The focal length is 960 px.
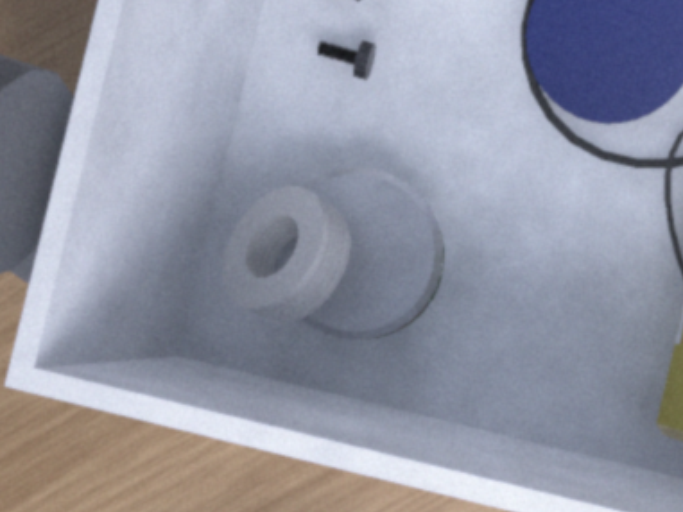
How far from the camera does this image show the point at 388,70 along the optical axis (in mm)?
510

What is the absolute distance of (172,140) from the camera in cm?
43.4

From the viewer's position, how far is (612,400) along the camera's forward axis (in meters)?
0.480

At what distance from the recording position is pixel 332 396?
486 millimetres

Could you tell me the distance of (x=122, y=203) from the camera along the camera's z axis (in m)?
0.394

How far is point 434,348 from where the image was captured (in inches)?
19.49

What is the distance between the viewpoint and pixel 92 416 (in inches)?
20.46

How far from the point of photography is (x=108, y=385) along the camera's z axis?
34.5 cm

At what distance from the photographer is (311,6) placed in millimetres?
518
